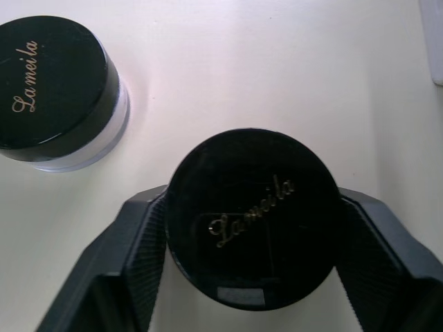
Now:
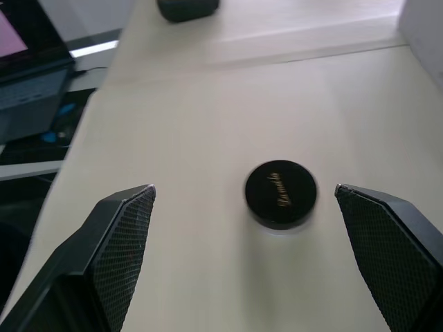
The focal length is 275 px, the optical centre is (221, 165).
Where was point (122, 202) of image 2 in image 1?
on the gripper
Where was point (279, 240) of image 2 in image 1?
[44, 176]
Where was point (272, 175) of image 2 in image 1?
[28, 46]
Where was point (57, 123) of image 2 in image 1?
out of view
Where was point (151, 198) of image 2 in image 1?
on the gripper
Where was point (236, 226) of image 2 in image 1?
out of view
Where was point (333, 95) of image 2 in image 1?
out of view
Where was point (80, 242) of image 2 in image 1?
on the gripper
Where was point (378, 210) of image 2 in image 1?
on the gripper
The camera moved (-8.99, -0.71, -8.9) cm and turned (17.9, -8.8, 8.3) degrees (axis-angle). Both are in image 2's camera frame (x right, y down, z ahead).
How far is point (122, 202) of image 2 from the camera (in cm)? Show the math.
Match in image 1: it moves with the camera, so can't triangulate
Depth by eye ≈ 7.5 cm
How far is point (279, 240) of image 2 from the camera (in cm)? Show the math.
Match in image 1: (44, 176)
Lens distortion: small
Corrected for the turn = (44, 176) rotated by (-17.9, 8.8, -8.3) degrees = (98, 284)
Disparity in x = 98 - 279 = -181 px
Pixels from centre = 98 - 221 = -123 px
Depth = (focal length * move right - pixels from centre * move ahead) / disparity = (275 * (-8.99) - (-123) * (-8.9)) / (-181) = (-2472.25 - 1094.7) / (-181) = -3566.95 / (-181) = 19.7 cm
